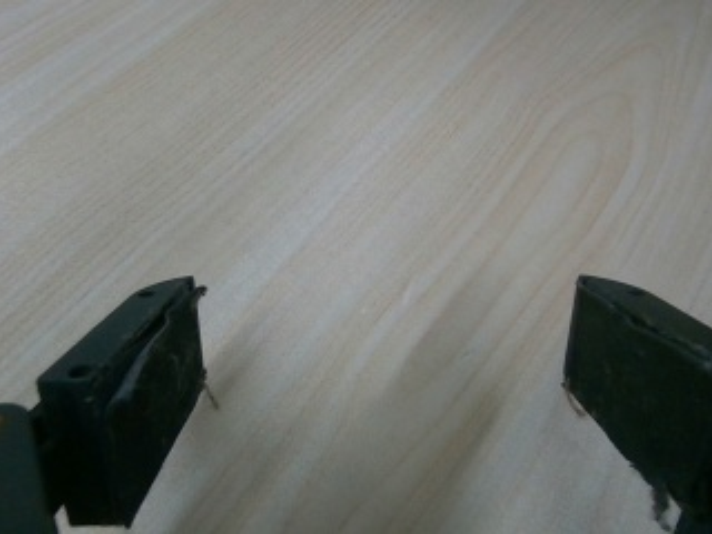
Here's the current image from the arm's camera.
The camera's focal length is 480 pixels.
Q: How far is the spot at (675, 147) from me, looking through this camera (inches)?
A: 6.2in
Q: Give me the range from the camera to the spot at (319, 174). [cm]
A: 14.0cm
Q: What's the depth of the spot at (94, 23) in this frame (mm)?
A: 154mm
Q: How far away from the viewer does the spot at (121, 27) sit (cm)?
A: 15.5cm
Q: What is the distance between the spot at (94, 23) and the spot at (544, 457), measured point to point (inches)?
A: 7.2in
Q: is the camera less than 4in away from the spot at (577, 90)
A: nope
